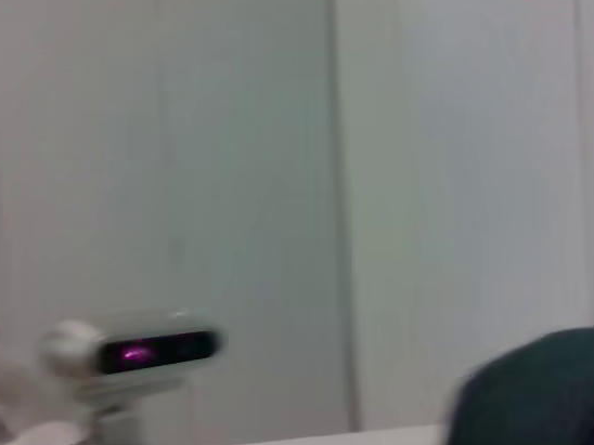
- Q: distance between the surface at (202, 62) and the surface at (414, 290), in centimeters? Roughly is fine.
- Somewhere around 61 centimeters.
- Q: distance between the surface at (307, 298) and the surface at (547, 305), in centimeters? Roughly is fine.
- Somewhere around 73 centimeters.
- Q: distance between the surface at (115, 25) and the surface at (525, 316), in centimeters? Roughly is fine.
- Somewhere around 91 centimeters.
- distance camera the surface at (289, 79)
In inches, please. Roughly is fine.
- Its depth is about 52 inches.
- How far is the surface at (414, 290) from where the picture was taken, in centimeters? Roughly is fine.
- The surface at (414, 290) sits about 103 centimeters away.
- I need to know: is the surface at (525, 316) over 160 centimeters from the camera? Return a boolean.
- False
